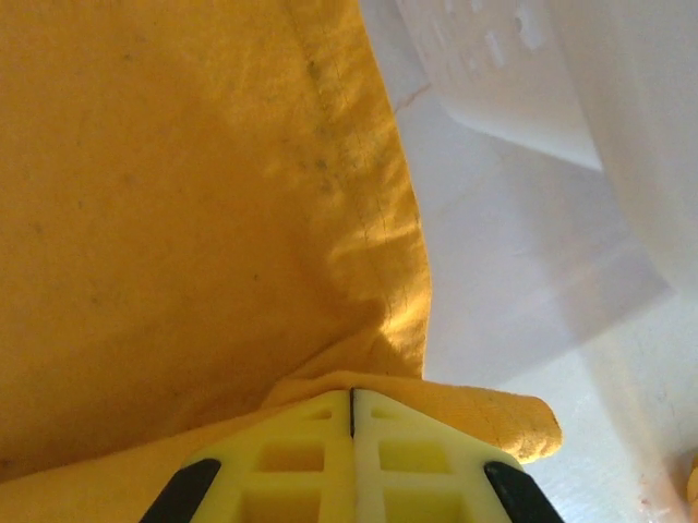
In camera coordinates, the fabric at (164, 218) has a depth of 12 cm.
Looking through the camera, the spot at (335, 502) is about 5 cm away.
The z-distance from the camera to the spot at (507, 257) is 15 cm.
